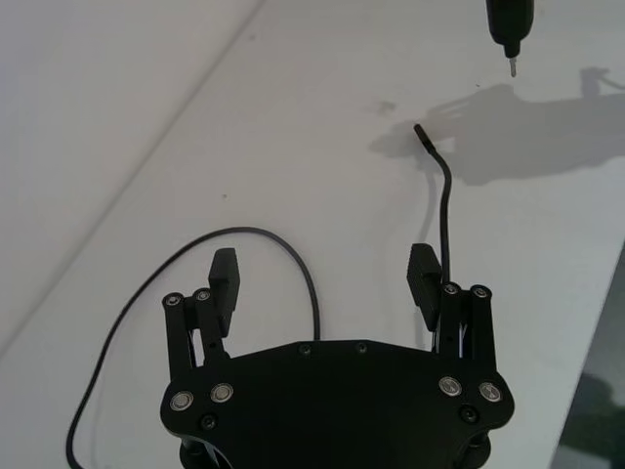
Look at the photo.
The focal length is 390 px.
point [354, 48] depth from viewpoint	48.5 cm
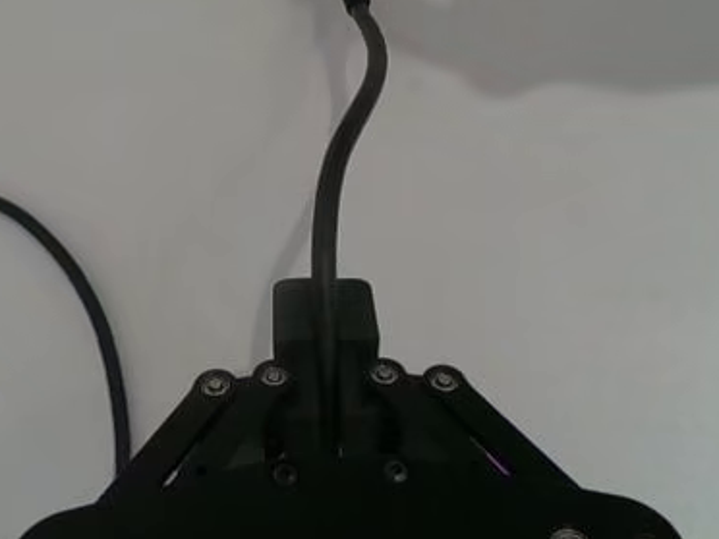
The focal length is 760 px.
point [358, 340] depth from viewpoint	15.4 cm
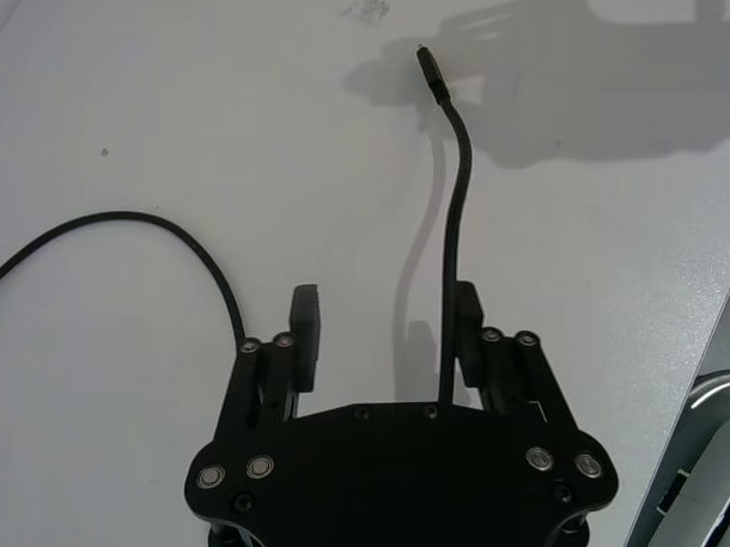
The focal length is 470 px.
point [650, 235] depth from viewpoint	21.5 cm
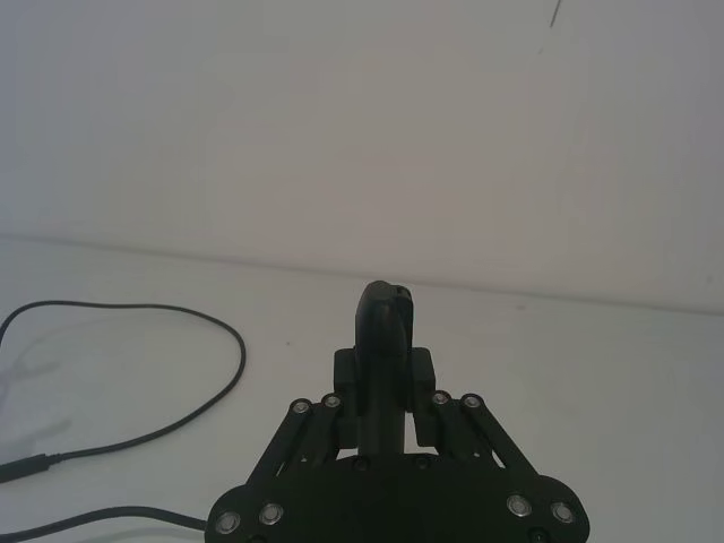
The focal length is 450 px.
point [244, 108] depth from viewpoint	49.8 cm
